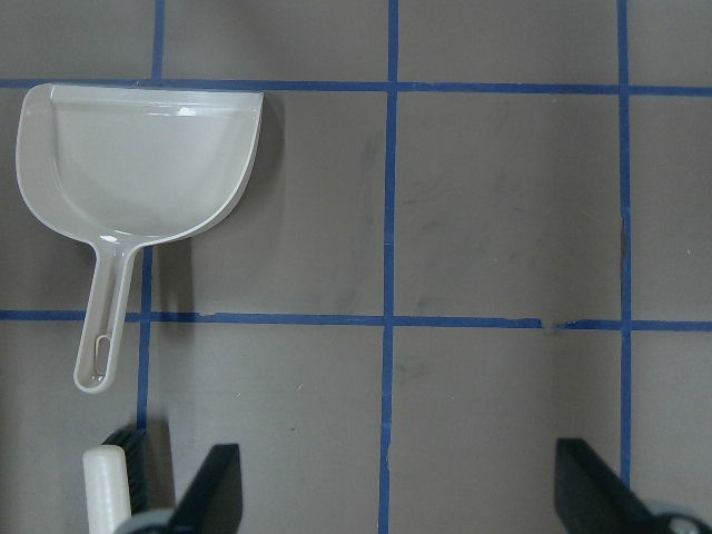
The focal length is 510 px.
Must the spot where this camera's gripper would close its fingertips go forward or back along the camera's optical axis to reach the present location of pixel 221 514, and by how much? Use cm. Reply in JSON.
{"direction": "back", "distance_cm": 3.6}

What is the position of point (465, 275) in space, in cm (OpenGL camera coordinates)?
(10.4, -1.2, -51.8)

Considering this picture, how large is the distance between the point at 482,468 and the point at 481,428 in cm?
3.9

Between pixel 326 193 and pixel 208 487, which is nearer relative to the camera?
pixel 208 487

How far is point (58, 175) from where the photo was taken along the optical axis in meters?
0.515

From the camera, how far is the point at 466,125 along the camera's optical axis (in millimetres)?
525

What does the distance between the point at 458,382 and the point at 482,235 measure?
0.149m

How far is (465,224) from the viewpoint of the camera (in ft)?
1.708

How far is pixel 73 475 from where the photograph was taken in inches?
20.23

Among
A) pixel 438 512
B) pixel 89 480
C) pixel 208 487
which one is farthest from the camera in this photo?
pixel 438 512

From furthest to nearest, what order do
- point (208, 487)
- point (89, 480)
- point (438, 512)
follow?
1. point (438, 512)
2. point (89, 480)
3. point (208, 487)

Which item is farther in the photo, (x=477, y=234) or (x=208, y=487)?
(x=477, y=234)

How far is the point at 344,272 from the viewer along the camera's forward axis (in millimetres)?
519

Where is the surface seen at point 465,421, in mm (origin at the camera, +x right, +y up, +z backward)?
(102, -157, -512)

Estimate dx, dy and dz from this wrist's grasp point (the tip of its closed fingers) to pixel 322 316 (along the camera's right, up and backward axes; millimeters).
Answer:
(-52, 7, -358)

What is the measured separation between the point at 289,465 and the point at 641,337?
0.373m

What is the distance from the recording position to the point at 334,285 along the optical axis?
0.519 m

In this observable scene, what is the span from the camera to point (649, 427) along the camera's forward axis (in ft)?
1.672

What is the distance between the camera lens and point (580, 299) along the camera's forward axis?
516 millimetres

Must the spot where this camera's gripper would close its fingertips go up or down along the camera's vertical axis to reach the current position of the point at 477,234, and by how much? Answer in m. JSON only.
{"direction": "up", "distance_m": 0.090}

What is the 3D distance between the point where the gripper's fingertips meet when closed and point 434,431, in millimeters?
373

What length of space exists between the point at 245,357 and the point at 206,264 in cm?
10.2

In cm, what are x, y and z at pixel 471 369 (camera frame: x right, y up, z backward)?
(10.8, -10.6, -51.4)

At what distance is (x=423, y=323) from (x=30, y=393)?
40.3 centimetres

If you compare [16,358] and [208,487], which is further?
[16,358]

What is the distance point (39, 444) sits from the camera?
51.5 centimetres

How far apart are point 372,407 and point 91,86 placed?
1.412 ft
